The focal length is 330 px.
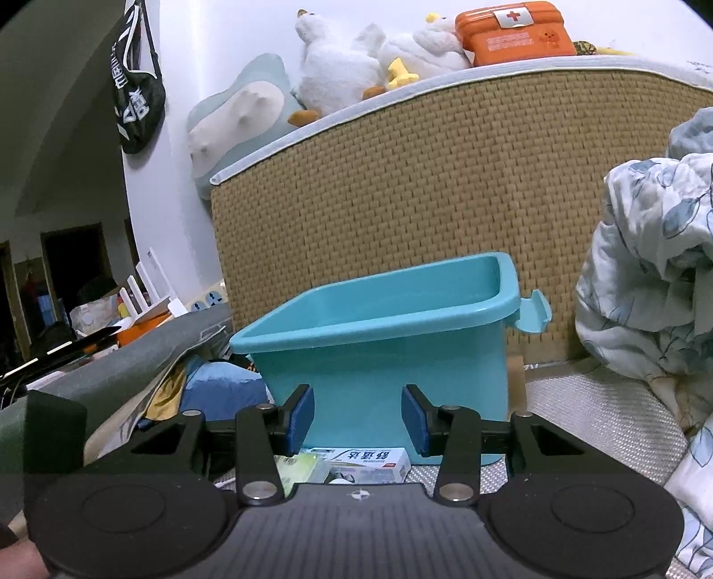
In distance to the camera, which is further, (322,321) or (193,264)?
(193,264)

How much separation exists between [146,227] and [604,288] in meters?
0.96

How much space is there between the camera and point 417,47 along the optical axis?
1.395 feet

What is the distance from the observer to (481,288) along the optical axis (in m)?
0.35

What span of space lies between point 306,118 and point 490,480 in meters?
0.59

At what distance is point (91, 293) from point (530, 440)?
6.581ft

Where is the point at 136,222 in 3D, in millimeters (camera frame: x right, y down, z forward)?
(-611, -260, 748)

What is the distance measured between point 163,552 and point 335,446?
0.960ft

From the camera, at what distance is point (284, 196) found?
1.755 ft

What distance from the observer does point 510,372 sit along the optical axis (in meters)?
0.38

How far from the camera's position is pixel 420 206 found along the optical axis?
1.497 ft

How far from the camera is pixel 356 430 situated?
0.29m

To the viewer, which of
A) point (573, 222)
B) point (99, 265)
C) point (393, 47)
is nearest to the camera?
point (573, 222)

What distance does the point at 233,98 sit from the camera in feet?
1.89

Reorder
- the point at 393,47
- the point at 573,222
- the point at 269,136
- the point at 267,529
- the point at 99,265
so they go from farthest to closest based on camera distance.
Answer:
the point at 99,265 → the point at 269,136 → the point at 393,47 → the point at 573,222 → the point at 267,529

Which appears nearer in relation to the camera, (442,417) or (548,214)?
(442,417)

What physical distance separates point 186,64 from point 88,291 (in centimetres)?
138.3

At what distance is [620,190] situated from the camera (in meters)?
0.22

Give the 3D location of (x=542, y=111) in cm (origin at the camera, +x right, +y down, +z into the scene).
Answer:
(26.3, -29.3, 35.1)

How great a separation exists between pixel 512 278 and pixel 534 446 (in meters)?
0.19

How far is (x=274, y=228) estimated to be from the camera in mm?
556

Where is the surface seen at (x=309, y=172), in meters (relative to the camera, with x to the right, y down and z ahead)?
(-0.079, -0.239, 0.510)

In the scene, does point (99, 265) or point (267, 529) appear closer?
point (267, 529)
